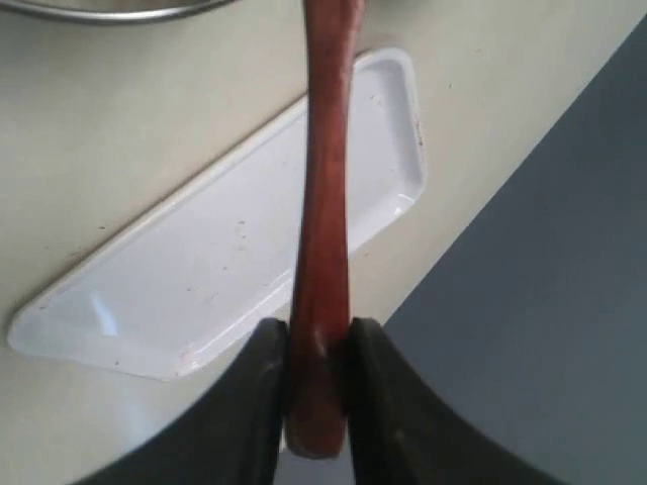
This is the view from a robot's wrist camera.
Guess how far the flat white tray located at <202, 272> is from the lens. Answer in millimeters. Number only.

324

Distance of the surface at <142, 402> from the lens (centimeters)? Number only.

42.6

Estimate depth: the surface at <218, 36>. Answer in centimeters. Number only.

20.6

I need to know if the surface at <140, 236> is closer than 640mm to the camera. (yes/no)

yes

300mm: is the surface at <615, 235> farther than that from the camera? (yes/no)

yes

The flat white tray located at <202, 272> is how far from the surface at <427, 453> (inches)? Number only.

10.8

